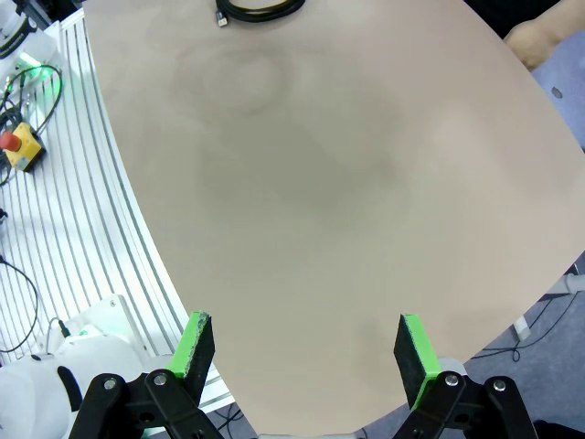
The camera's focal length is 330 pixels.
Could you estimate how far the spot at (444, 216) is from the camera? About 35.5 centimetres
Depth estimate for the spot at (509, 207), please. About 35.3 centimetres
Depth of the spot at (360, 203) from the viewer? About 36.2 centimetres
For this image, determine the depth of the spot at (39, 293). About 51.1 centimetres
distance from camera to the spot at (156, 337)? About 48.6 centimetres
